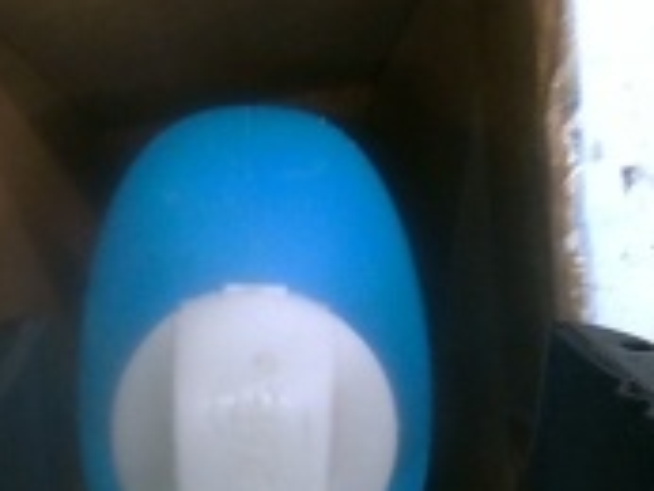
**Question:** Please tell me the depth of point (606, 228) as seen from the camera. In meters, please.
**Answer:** 0.297

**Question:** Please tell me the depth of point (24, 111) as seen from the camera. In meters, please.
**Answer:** 0.172

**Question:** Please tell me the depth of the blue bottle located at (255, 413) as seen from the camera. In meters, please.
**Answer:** 0.085

